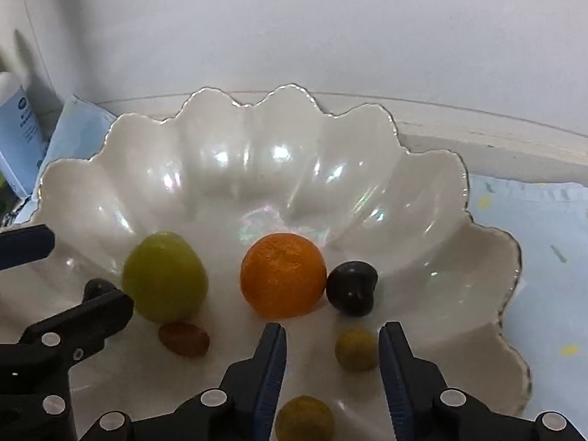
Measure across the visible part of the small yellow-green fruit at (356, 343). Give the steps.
Physical size ≈ 2.2 cm
Opposite edges: (356, 328), (356, 373)
Size in pixels = 373 − 328 = 45 px
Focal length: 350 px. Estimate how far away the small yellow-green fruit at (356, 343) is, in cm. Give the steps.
Depth = focal length × physical size / size in pixels = 350 × 2.2 / 45 = 17.1 cm
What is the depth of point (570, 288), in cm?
19.8
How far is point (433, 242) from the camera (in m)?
0.176
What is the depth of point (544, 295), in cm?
19.7
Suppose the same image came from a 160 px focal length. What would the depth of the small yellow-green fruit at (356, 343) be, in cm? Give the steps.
Depth = focal length × physical size / size in pixels = 160 × 2.2 / 45 = 7.8 cm
